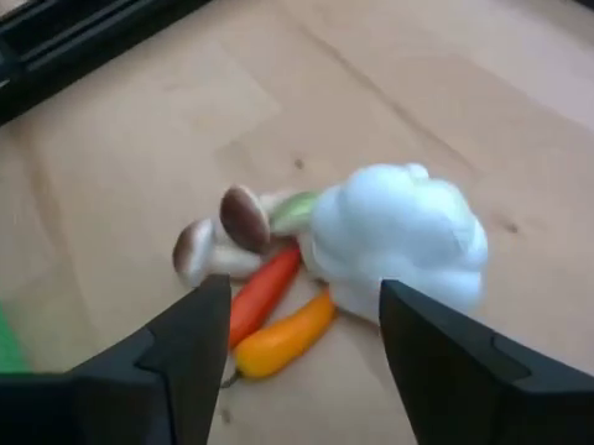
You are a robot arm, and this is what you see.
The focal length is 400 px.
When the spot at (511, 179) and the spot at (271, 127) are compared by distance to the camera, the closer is the spot at (511, 179).
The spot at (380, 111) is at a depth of 203 mm.
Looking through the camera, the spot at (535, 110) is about 192 mm away.
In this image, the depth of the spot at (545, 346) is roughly 148 mm.
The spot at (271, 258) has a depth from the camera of 165 mm.
